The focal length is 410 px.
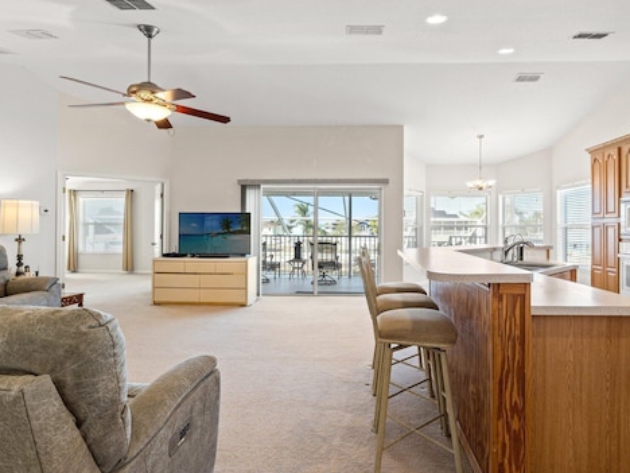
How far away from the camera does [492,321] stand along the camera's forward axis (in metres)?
1.69

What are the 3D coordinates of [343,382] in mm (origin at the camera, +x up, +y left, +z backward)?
(-1112, -232, -3175)

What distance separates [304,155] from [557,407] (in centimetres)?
575

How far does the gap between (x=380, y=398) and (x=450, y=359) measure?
0.72m

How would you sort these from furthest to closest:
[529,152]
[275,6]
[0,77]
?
[529,152] > [0,77] > [275,6]

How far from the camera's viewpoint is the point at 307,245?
7.32 m

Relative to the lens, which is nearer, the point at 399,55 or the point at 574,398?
the point at 574,398

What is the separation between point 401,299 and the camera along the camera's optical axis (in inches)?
98.3

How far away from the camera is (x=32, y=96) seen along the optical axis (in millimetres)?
5670

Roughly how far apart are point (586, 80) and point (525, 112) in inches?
39.6

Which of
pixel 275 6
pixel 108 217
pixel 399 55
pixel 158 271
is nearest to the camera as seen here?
pixel 275 6

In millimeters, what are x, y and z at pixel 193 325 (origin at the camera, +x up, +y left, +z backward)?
(-1067, 1446, -5148)

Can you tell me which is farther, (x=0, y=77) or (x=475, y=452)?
(x=0, y=77)

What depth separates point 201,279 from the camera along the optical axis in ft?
20.8

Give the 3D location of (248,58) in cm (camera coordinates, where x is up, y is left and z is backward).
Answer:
(195, 71, -455)

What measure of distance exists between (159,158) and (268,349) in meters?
4.52

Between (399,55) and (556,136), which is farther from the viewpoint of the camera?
(556,136)

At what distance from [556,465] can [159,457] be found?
161cm

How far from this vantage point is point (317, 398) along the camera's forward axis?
114 inches

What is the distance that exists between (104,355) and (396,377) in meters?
2.58

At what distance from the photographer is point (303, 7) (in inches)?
125

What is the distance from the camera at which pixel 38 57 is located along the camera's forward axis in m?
5.03

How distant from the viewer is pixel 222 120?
13.8 ft
